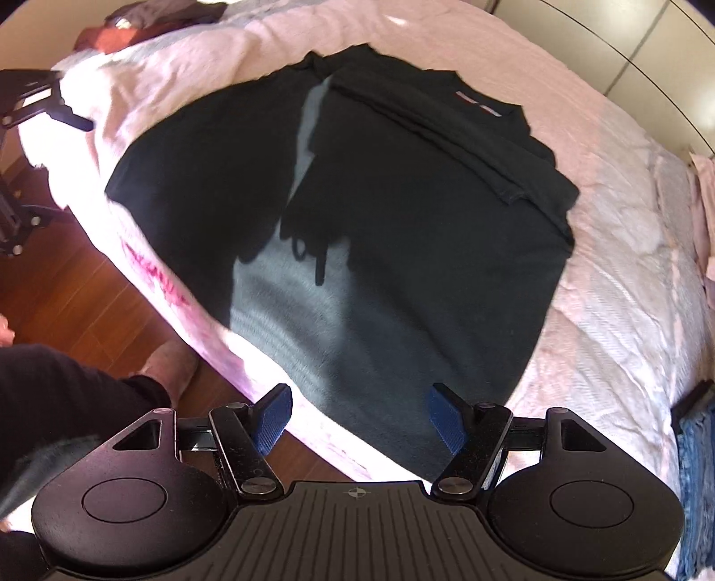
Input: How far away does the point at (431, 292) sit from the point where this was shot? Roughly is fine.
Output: About 0.32 meters.
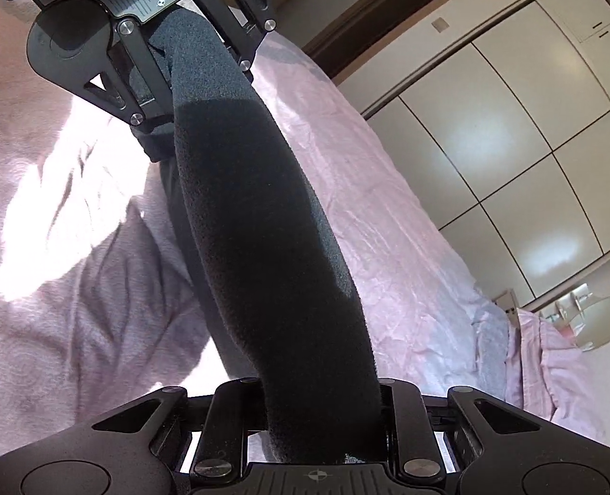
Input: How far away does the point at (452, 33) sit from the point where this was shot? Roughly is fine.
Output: About 1.82 meters.
